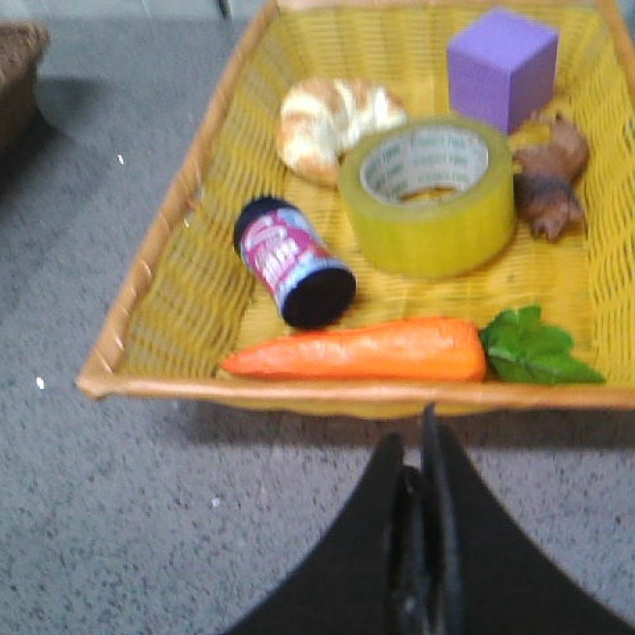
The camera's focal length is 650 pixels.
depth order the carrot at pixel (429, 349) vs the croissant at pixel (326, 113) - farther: the croissant
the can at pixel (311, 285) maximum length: 3 in
